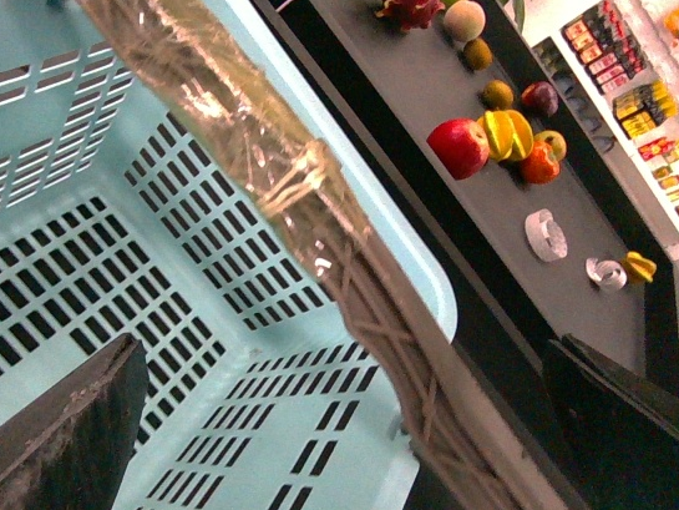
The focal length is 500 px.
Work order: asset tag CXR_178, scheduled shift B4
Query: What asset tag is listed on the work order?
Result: The asset tag listed is CXR_178.
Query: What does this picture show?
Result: It shows a close view of a slotted plastic basket and a brown bar, with fruit on a dark surface and packaged goods on shelves behind.
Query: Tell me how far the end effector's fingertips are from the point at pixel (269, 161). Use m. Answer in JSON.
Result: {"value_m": 0.040}
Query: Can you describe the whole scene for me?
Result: A light blue plastic basket with slotted sides fills the left of the view, with a long brown bar wrapped in clear, shiny material crossing in front of it. Beyond it is a dark surface holding assorted fruit and a couple of rolls that look like tape. Shelves with rows of colourful packages are in the upper right corner, and dark gripper parts show at the lower edges.
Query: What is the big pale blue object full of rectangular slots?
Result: A plastic basket
